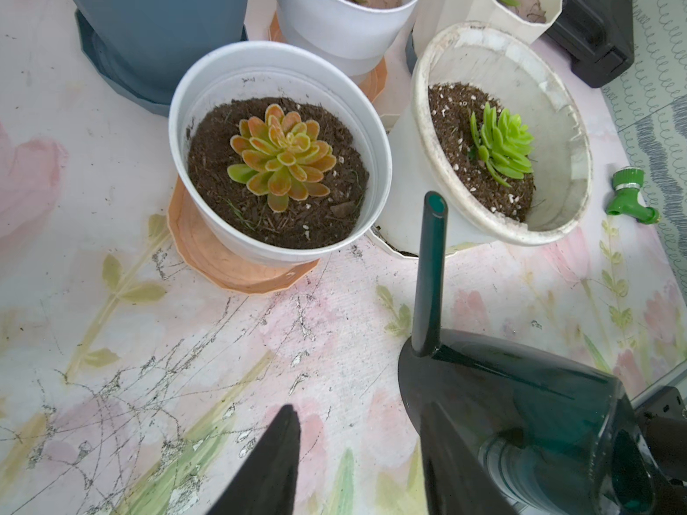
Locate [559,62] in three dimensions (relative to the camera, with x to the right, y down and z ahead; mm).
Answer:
(388, -328, 503)

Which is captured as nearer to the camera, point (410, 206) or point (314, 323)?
point (410, 206)

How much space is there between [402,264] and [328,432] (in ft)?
0.549

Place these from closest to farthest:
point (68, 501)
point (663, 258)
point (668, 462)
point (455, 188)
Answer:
point (455, 188) < point (68, 501) < point (668, 462) < point (663, 258)

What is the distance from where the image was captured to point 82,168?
0.248m

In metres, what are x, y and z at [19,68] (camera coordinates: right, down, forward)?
(-0.258, -0.141, 0.249)

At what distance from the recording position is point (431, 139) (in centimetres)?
18.1

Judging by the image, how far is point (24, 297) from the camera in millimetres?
221

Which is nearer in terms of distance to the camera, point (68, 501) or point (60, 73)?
point (68, 501)

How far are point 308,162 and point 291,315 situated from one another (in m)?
0.138

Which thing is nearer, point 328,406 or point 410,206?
point 410,206

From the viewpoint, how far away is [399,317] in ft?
1.005

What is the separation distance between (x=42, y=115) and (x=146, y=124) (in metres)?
0.069

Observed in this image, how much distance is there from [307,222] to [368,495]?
0.760 feet

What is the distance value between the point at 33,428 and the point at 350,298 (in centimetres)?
23.7

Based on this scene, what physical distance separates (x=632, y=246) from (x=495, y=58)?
436 mm

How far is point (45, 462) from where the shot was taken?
20.8 centimetres

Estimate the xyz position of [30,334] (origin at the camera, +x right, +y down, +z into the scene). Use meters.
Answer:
(-0.216, 0.050, 0.218)

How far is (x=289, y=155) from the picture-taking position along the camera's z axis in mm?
177

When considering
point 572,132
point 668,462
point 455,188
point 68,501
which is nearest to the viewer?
point 455,188

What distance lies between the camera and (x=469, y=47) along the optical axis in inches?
9.00

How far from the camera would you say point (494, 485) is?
0.063 metres

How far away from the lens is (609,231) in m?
0.450
